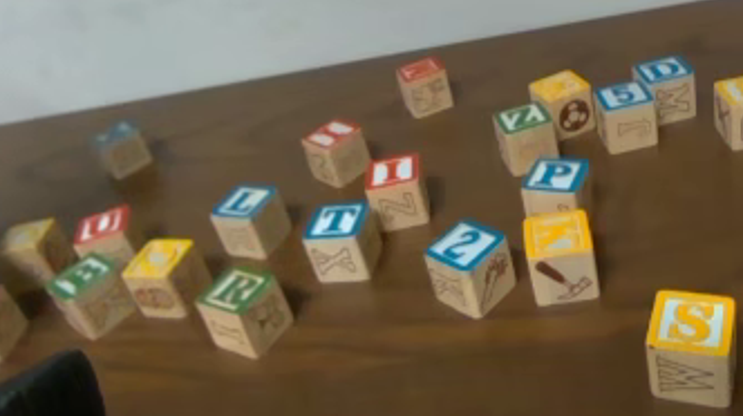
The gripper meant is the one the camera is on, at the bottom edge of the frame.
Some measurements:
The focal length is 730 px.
| the red-faced cube located at (397, 193) forward distance from tips along the tool axis | 28.4 cm |
| the block located at (694, 318) forward distance from tips along the tool axis | 15.4 cm |
| the block located at (694, 318) lateral side vs the fingertips | right |
| the red-faced cube located at (397, 193) lateral offset from the fingertips | left by 3.5 cm |
